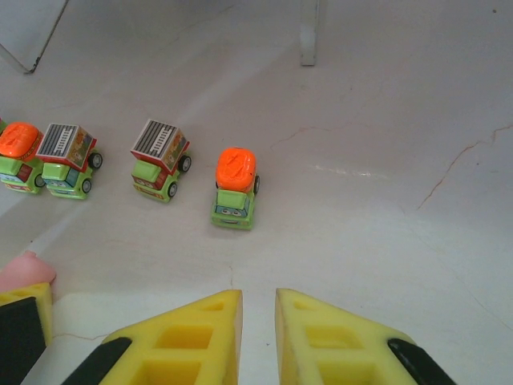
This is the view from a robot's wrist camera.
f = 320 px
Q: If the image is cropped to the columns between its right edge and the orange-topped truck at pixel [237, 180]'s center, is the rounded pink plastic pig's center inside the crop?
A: no
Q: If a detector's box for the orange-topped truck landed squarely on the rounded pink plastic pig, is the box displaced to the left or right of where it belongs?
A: left
